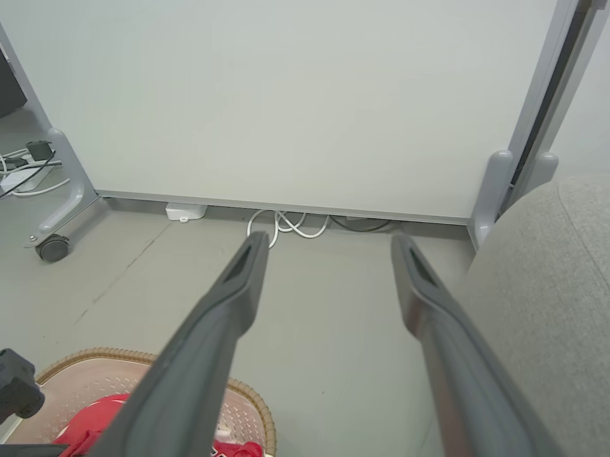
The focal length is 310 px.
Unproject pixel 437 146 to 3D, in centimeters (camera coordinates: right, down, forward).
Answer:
(24.8, -15.5, 56.5)

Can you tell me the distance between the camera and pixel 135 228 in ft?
2.724

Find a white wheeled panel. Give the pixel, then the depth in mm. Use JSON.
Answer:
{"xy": [308, 96], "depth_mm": 559}

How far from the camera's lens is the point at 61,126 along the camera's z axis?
72.8 cm

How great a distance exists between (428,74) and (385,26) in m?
0.102

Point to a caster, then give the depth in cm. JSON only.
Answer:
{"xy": [51, 248], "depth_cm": 73.1}

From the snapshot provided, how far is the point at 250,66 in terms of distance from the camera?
549 mm

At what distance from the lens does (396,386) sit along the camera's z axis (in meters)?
0.479

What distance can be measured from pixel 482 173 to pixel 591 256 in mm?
412

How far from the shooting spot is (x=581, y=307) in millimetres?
195

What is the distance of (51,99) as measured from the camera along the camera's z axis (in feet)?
2.252

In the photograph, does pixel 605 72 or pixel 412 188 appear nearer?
pixel 605 72

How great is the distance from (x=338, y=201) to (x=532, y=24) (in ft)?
1.486

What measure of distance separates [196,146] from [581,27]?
707 millimetres

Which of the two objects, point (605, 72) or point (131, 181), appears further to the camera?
point (131, 181)

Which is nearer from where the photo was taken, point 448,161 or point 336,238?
point 448,161

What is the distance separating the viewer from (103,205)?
920 mm

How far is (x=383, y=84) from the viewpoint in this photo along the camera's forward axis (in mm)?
517

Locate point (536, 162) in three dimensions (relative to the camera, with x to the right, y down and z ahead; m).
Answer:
(0.430, -0.123, 0.536)
